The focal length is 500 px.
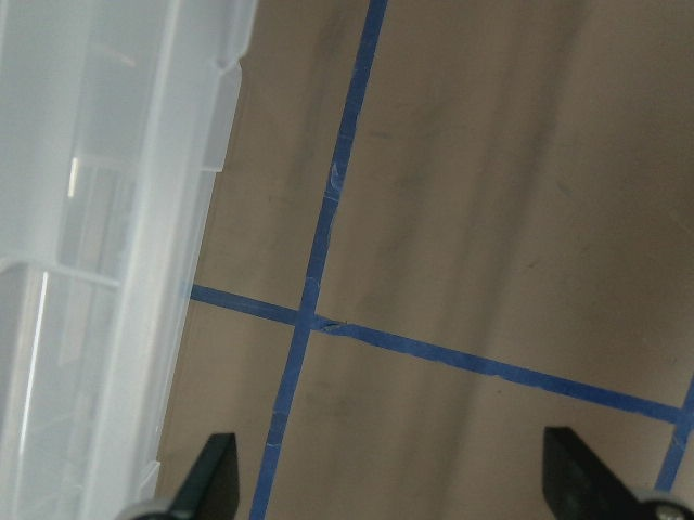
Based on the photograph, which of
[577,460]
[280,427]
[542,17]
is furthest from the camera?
[280,427]

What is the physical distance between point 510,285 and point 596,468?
0.629 feet

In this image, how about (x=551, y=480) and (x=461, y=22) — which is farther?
(x=461, y=22)

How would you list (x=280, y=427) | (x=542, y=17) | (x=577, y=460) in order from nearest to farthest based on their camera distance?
(x=577, y=460) → (x=542, y=17) → (x=280, y=427)

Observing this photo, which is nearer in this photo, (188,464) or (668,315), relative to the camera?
(668,315)

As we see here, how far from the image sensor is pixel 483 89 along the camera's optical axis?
29.3 centimetres

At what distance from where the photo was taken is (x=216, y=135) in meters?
0.30

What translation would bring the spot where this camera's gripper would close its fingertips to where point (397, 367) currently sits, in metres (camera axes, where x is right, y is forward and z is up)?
(0.018, 0.154, -0.010)

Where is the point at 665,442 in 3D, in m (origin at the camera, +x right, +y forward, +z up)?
(0.193, 0.306, -0.112)

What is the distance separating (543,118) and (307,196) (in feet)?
0.48

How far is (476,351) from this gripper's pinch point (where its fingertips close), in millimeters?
164

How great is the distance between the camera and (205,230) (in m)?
0.31

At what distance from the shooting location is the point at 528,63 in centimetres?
28.9

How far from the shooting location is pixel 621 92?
0.29 meters

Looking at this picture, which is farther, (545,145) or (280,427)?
(280,427)

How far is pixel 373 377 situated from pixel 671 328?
0.18m

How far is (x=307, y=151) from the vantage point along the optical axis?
30.4 cm

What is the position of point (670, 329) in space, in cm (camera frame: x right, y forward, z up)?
(19.1, 29.9, -4.2)

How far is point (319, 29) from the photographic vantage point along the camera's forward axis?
0.969 feet

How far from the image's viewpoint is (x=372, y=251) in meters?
0.31

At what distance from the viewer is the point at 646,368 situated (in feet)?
0.99

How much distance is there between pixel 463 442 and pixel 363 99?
220 millimetres

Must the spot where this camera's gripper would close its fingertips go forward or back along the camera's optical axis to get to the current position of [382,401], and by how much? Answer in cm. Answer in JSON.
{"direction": "forward", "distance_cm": 15.7}

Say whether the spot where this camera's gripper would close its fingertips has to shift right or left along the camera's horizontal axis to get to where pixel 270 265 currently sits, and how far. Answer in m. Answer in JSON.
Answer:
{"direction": "left", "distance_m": 0.061}

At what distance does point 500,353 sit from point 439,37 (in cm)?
19.1

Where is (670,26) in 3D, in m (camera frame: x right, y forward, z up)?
(0.181, 0.281, 0.132)

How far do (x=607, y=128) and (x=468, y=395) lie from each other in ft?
0.58
